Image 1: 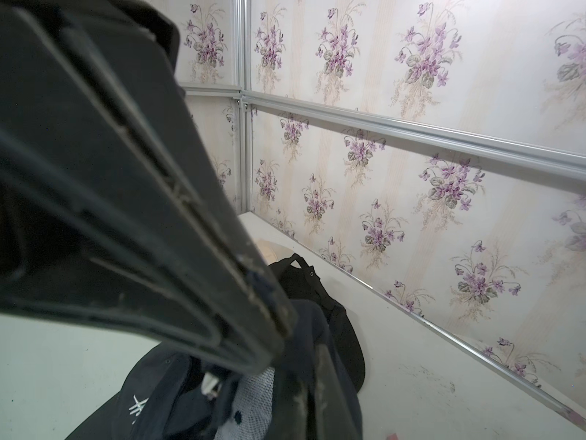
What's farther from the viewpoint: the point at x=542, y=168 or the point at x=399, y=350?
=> the point at x=399, y=350
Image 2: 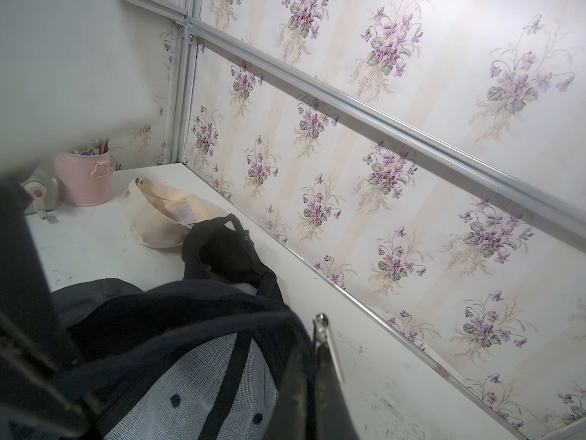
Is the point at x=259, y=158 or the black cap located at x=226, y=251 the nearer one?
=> the black cap located at x=226, y=251
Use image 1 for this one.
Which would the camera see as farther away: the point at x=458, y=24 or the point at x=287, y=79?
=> the point at x=287, y=79
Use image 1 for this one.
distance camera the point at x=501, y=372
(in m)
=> 0.479 m
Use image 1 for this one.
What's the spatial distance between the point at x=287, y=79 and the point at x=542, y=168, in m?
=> 0.602 m
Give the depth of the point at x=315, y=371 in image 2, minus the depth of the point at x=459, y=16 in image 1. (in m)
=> -0.330 m
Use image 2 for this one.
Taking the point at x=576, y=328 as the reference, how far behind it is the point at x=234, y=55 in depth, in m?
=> 0.254 m
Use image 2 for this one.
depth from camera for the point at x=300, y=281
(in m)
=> 0.615 m
